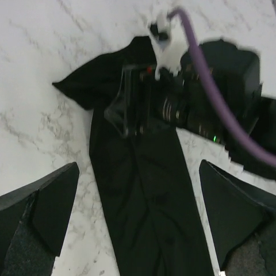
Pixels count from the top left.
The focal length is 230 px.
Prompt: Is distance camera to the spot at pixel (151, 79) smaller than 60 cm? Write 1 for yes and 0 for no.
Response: 1

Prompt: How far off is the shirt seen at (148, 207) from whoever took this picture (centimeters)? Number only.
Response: 44.8

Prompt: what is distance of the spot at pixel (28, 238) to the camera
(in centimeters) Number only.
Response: 8.4

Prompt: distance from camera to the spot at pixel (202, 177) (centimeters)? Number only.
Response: 14.4

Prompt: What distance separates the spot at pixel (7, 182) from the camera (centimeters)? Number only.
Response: 37.9

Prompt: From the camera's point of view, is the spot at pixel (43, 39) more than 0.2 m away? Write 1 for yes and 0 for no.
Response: 1

